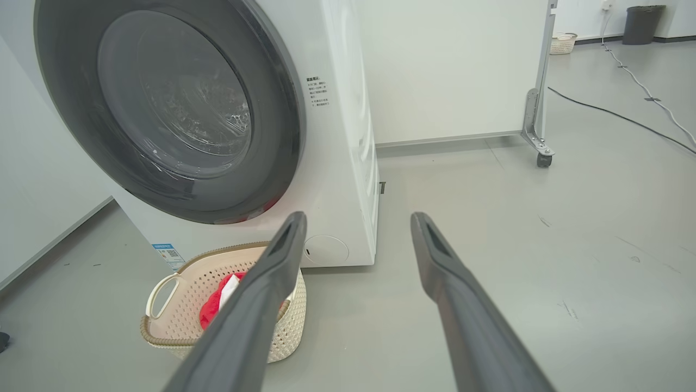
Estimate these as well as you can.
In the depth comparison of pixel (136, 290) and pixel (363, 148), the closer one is pixel (363, 148).
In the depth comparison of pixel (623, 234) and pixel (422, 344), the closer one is pixel (422, 344).
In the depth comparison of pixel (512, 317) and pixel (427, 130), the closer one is pixel (512, 317).
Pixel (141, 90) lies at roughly 493 millimeters from the camera.
